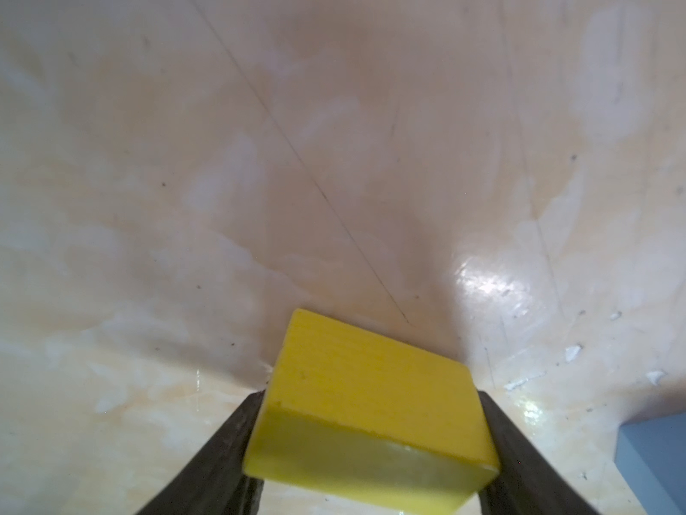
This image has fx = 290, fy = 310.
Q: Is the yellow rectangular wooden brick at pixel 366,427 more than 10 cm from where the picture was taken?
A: nope
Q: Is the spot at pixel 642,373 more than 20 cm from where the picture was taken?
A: nope
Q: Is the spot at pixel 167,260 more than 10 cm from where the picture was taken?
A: nope
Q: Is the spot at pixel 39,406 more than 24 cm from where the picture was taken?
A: nope
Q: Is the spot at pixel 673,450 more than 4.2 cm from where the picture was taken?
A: yep
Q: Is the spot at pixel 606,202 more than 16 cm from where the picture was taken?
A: nope
